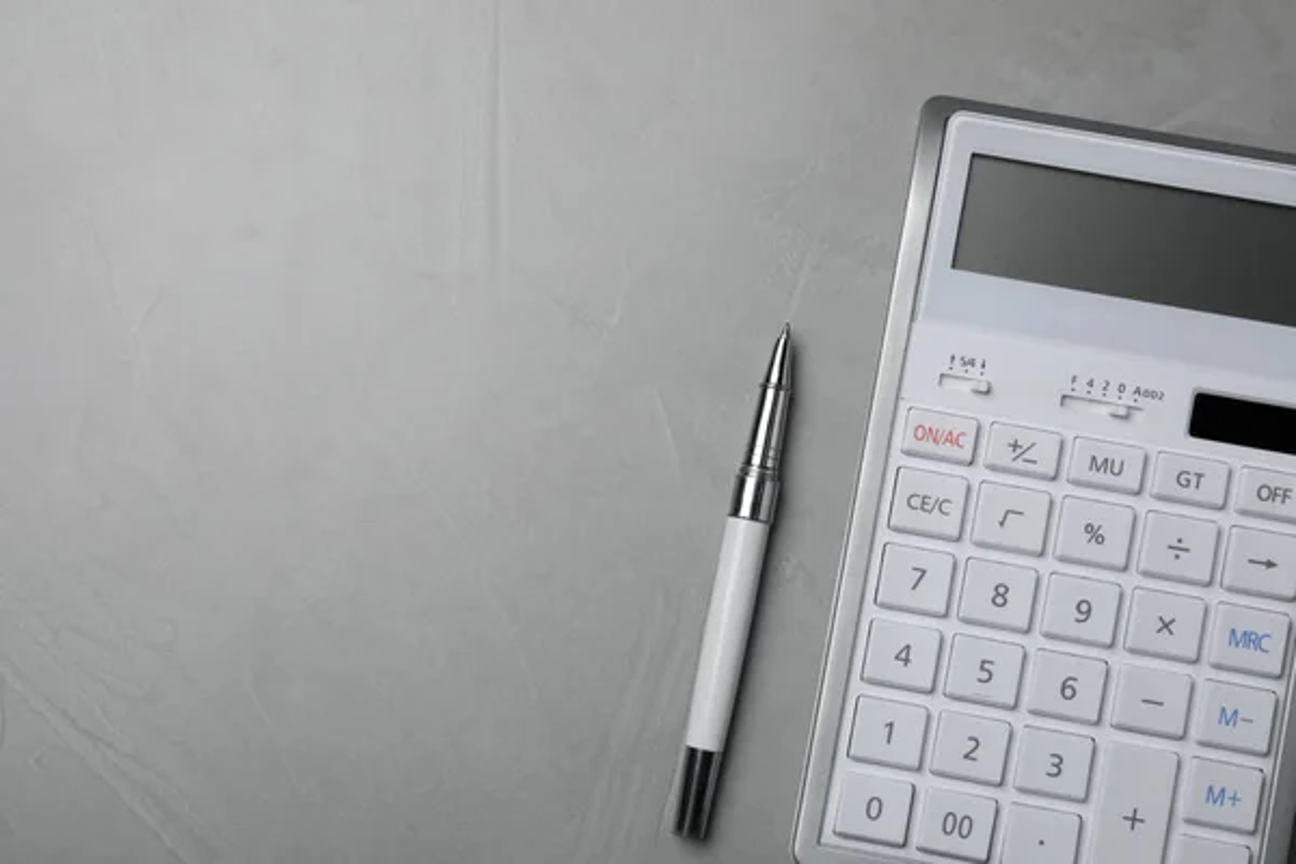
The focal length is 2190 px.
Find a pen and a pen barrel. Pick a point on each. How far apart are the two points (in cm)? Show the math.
Pen: at (735, 597), depth ≈ 56.3 cm
Pen barrel: at (726, 633), depth ≈ 56.2 cm
Difference in the image plane ≈ 1.0 cm
Depth difference = 56.3 - 56.2 = 0.1 cm
Straight-line distance = √(difference in the image plane² + depth difference²) = √(1.0² + 0.1²) = 1.0 cm
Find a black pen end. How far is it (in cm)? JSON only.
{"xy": [696, 793], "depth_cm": 56.3}
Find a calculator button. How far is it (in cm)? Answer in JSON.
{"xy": [1249, 640], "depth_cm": 54.8}
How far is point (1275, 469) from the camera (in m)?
0.551
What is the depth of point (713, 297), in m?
0.577
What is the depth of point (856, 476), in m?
0.573
